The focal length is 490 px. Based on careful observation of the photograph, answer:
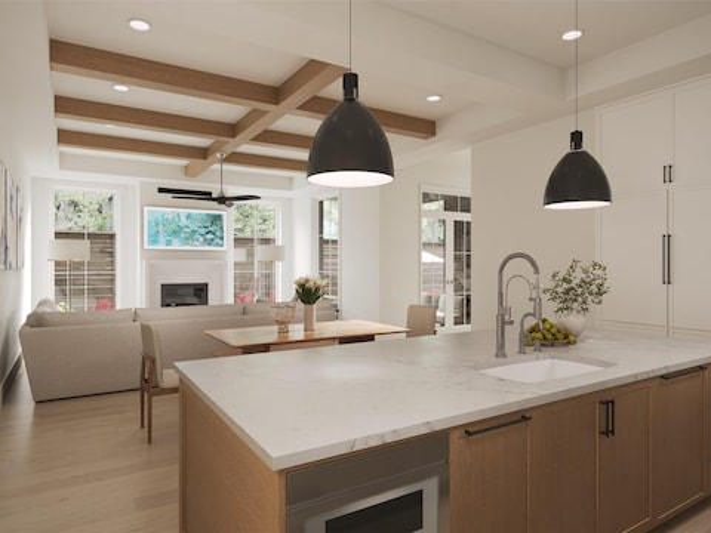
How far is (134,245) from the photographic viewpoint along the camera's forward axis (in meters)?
7.71

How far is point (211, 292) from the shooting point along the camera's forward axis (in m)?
8.23

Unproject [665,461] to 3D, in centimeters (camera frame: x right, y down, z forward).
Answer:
(131, 82, 209)

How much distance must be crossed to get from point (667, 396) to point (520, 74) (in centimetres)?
266

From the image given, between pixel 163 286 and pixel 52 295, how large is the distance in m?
1.58

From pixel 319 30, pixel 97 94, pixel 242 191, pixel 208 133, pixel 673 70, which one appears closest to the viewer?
pixel 319 30

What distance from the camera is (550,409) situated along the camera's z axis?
65.3 inches

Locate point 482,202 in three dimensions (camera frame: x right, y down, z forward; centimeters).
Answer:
(137, -70, 532)

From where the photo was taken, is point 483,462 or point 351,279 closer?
point 483,462

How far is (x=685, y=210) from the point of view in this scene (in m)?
3.65

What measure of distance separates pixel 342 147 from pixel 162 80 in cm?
282

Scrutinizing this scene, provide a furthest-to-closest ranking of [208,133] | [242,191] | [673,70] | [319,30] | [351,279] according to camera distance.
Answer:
1. [242,191]
2. [351,279]
3. [208,133]
4. [673,70]
5. [319,30]

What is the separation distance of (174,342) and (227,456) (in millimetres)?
3439

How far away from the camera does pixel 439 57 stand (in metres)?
3.33

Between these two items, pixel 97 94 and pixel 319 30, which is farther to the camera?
pixel 97 94

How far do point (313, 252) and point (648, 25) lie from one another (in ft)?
19.6

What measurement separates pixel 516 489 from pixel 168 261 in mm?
7289

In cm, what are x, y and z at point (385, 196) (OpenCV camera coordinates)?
(41, -95, 661)

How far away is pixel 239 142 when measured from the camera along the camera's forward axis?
5721 mm

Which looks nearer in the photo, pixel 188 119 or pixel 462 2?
pixel 462 2

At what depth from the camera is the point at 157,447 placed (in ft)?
10.5

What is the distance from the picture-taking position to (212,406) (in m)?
1.52

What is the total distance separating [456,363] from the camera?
6.82 feet
